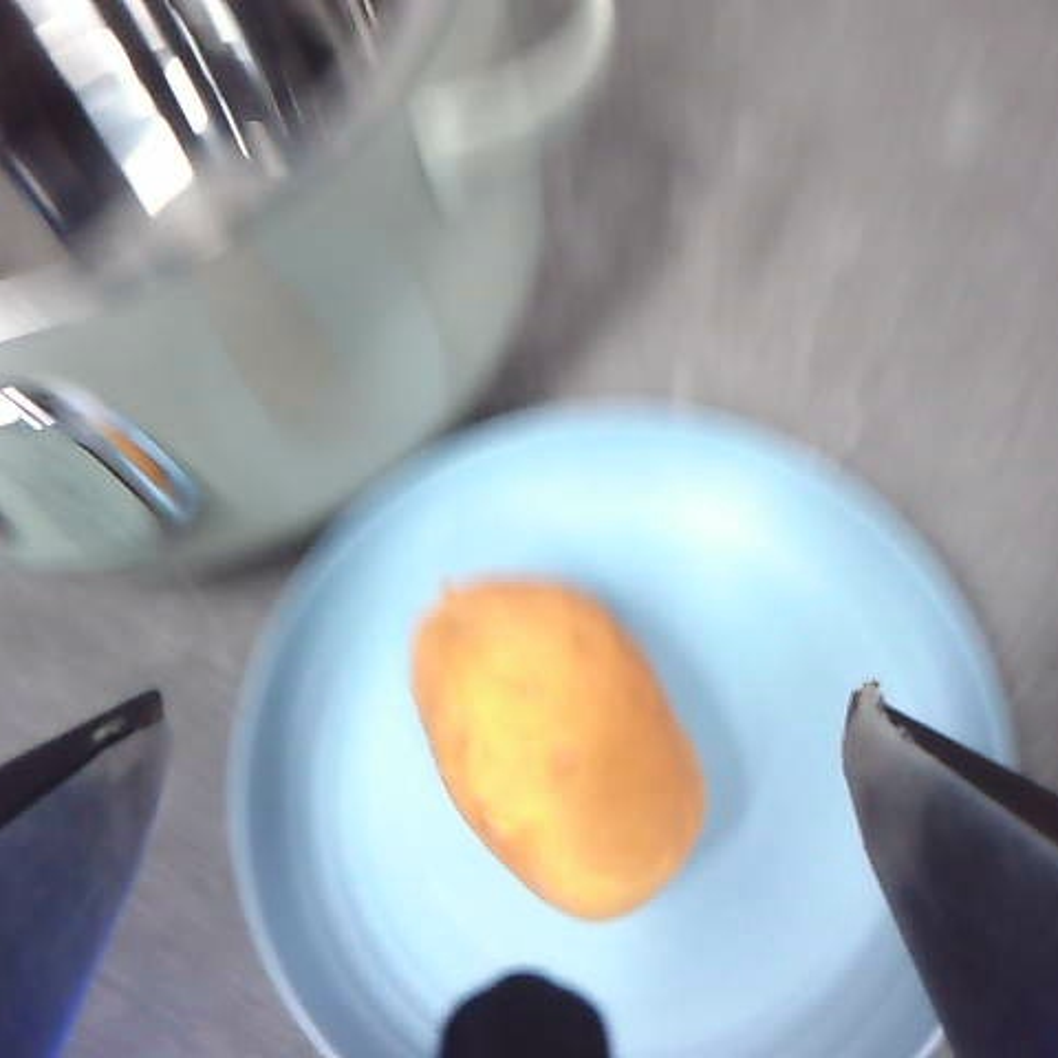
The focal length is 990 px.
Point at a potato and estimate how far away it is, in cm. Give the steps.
Pixel: (567, 759)
Edges: (473, 585), (640, 901)
Size in the image = √((640 − 473)² + (901 − 585)²) = 357 px
Real size ≈ 8.6 cm
Depth = focal length × real size ÷ size in the image = 990 × 8.6 ÷ 357 = 23.8 cm
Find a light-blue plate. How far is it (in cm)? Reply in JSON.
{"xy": [768, 583], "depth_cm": 29.6}
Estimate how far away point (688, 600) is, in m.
0.298
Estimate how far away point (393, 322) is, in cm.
26.2
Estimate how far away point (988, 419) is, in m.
0.314
